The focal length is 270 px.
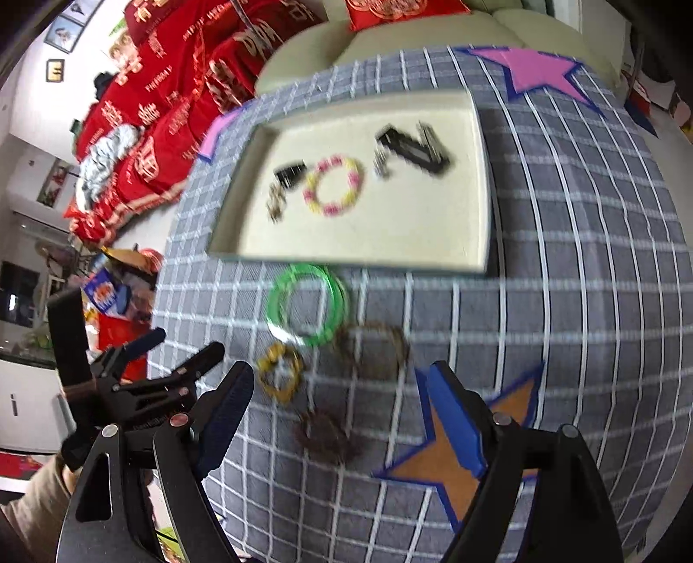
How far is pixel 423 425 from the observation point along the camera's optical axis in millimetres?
186

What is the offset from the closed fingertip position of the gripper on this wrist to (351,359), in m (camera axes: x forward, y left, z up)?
(0.093, -0.009, -0.017)

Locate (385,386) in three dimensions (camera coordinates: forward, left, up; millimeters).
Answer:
(206, -37, -74)

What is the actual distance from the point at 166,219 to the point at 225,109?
3.678 feet

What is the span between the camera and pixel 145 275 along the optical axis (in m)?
0.692

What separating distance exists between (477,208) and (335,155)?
0.552 feet

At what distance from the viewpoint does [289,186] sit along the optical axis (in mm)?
286

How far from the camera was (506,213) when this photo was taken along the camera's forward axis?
0.191 m

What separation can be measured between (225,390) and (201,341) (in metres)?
0.256

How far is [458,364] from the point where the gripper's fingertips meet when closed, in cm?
10.8

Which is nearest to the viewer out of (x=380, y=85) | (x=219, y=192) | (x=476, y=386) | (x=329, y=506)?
(x=476, y=386)

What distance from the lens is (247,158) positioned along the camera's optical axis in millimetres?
313

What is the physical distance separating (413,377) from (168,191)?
1657mm

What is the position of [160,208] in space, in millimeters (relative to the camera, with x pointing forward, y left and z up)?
(1616, 1368, 669)

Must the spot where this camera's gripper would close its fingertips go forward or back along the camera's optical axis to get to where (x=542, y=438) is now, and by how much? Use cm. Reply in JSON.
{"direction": "back", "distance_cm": 7.1}

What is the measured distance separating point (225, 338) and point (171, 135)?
3.894 ft

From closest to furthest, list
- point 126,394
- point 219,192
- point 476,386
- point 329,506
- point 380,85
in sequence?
point 126,394 < point 476,386 < point 329,506 < point 380,85 < point 219,192

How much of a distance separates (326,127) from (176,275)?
31.1 centimetres

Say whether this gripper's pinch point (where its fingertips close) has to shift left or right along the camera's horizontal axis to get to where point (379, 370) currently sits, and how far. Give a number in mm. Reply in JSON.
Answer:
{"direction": "right", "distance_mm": 31}

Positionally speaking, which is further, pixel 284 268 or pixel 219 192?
pixel 219 192

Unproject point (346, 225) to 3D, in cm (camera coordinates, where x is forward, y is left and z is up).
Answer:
(24.9, -0.6, 6.7)

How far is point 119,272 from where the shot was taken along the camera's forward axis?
60.9cm

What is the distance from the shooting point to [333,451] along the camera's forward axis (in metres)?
0.210

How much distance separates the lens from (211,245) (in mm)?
289

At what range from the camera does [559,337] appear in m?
0.154

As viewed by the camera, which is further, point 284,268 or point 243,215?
point 243,215

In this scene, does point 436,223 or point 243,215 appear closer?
point 436,223
